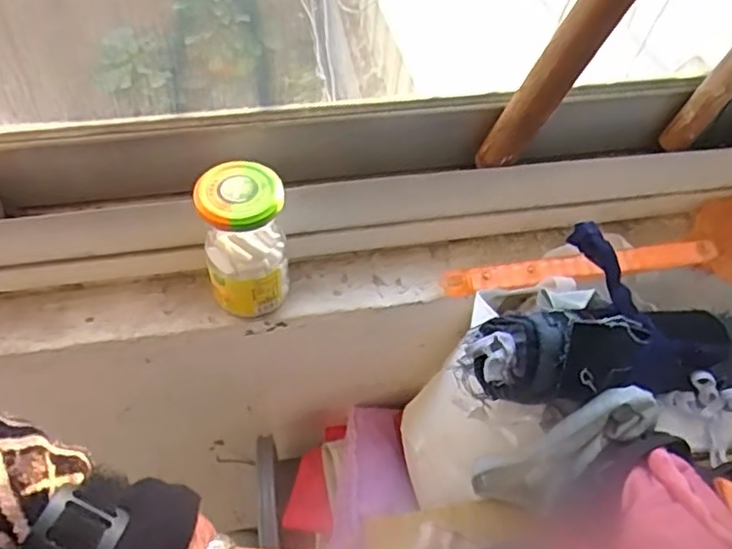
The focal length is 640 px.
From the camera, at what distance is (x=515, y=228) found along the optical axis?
1.920ft

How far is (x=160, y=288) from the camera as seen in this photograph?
21.32 inches

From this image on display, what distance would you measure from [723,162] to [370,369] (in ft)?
1.221

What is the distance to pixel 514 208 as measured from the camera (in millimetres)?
567

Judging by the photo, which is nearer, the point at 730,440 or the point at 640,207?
the point at 730,440

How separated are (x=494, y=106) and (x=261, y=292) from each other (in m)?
0.239

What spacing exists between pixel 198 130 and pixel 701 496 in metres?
0.430

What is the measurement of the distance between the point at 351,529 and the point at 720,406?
1.089 ft

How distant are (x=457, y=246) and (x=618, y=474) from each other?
0.235 metres

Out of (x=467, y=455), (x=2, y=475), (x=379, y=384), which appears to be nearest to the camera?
(x=2, y=475)

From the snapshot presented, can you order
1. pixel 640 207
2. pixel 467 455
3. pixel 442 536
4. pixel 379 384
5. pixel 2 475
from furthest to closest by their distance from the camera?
pixel 379 384, pixel 640 207, pixel 467 455, pixel 442 536, pixel 2 475

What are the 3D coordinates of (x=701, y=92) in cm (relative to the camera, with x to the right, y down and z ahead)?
(28.0, -15.2, 53.7)

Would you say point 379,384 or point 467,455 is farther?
point 379,384

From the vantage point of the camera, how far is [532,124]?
50.6cm

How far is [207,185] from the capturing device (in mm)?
437

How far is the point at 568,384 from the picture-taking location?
454 millimetres

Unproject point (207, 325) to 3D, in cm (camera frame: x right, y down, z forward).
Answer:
(-12.9, 4.2, 52.1)

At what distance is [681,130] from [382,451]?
407 millimetres

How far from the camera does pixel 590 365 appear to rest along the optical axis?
455 mm

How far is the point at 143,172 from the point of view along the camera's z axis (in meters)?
0.508

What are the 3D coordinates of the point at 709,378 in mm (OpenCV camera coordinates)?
(270, 82, 505)

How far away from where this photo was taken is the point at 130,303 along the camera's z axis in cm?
52.9
